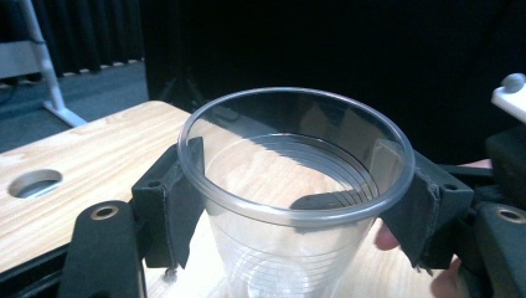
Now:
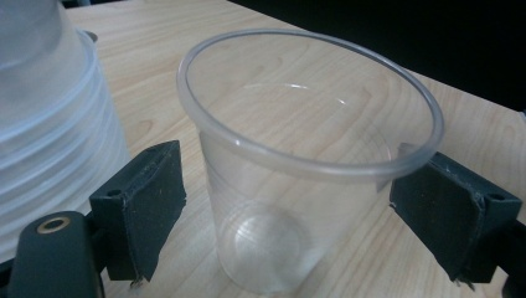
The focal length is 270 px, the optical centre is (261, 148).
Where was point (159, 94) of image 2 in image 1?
hidden
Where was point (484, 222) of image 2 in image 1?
on the gripper
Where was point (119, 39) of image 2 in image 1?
[82, 176]
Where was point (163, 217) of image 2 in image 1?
on the gripper
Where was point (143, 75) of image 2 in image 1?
hidden
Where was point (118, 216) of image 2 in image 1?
on the gripper
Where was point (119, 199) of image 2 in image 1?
on the gripper
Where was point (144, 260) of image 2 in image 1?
on the gripper
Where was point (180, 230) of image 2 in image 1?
out of view
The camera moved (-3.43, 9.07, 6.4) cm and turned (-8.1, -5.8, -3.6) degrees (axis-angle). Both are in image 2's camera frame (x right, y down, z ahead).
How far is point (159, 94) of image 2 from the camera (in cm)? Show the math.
In image 1: hidden, so can't triangulate
Depth by eye ≈ 22.1 cm
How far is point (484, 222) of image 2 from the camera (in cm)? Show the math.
In image 1: it moves with the camera, so can't triangulate
Depth by eye ≈ 5.5 cm
